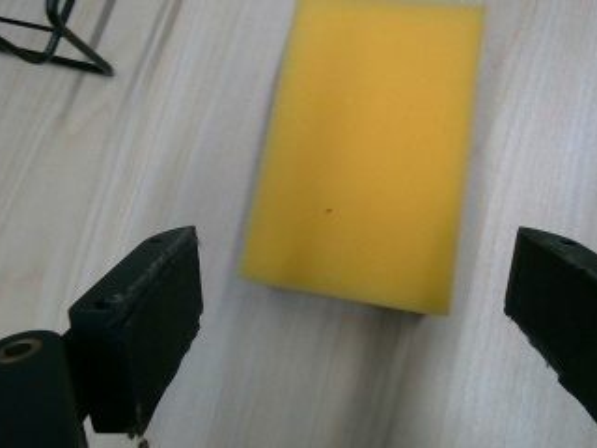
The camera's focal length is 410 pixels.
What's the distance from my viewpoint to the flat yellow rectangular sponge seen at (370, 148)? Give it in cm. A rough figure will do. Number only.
13
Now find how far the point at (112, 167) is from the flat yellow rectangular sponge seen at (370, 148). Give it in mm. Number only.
121
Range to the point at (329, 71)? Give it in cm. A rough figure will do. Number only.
14
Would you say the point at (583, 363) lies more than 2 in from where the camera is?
Yes.
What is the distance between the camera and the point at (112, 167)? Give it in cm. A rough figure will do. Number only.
19
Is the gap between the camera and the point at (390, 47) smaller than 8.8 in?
Yes.
